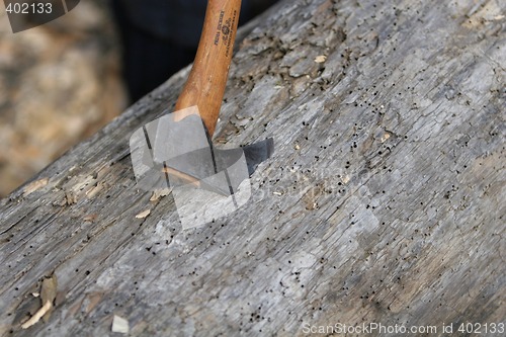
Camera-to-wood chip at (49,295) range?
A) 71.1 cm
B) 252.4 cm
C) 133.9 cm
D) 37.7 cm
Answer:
D) 37.7 cm
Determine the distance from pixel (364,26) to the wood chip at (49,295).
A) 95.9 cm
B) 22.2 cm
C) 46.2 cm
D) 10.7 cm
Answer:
C) 46.2 cm
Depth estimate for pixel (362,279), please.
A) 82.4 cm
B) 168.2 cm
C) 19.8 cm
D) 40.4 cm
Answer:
D) 40.4 cm
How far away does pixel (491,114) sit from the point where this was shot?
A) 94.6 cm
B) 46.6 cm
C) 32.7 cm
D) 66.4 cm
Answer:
B) 46.6 cm
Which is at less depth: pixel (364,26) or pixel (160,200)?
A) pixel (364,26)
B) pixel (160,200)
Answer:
B) pixel (160,200)
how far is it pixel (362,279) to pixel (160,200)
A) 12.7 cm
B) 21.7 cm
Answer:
B) 21.7 cm
